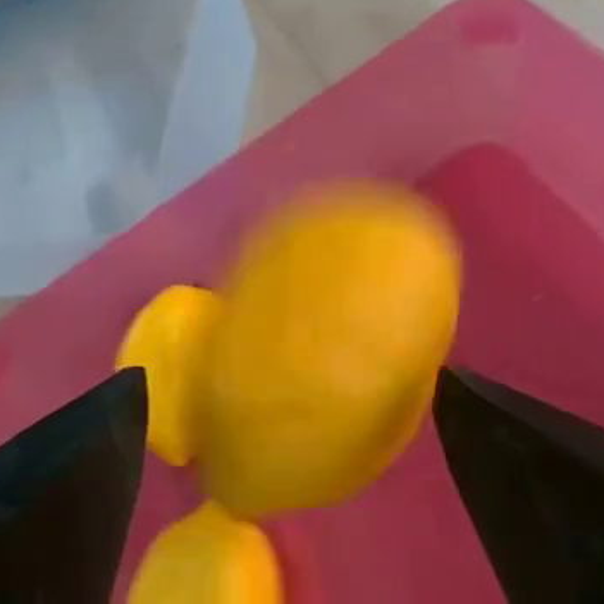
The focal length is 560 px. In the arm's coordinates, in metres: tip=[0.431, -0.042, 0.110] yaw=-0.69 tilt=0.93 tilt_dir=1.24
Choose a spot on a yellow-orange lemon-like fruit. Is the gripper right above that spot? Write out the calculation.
Yellow-orange lemon-like fruit: at (334, 345)
Spot straight below the gripper: (304, 391)
Error right in the image ≈ 0.006 m
Error up in the image ≈ 0.008 m
Image right, in the arm's axes = (cos(yaw), sin(yaw)) = (cos(-0.69), sin(-0.69)) = (0.771, -0.637)
Image up, in the arm's axes = (-sin(yaw), cos(yaw)) = (0.637, 0.771)
Move = error right * image right + error up * image up = 0.006 * (0.771, -0.637) + 0.008 * (0.637, 0.771) = (0.010, 0.002) m
Goal = tip + move = (0.431, -0.042) + (0.010, 0.002) = (0.441, -0.040) m
Length of the move = sqrt(0.010^2 + 0.002^2) = 0.010 m
Lined up (within 0.02 m)? 0.010 < 0.02, so yes
